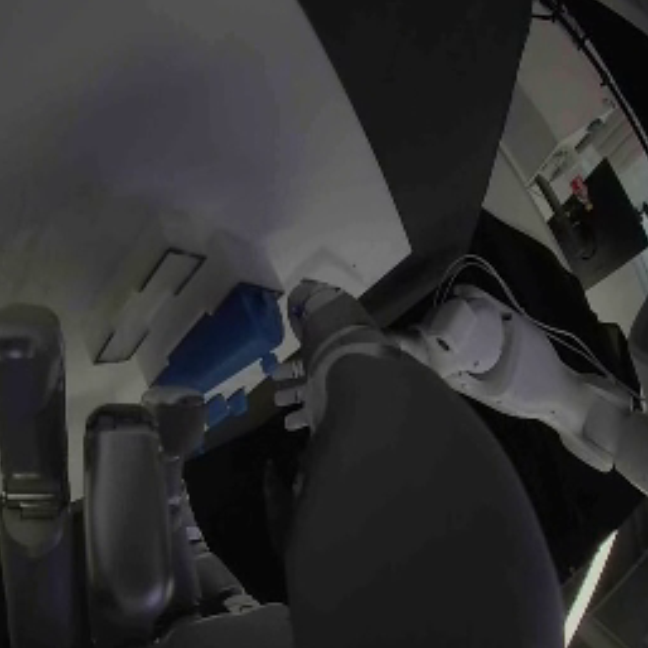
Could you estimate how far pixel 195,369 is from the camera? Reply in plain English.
Estimated at 0.138 meters.

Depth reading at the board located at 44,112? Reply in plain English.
Roughly 0.052 meters from the viewpoint.

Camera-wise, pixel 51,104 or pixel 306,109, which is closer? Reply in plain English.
Pixel 51,104, it seems.

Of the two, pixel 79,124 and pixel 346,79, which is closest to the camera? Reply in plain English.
I'd say pixel 79,124.

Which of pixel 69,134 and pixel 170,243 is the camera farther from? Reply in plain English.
That's pixel 170,243.

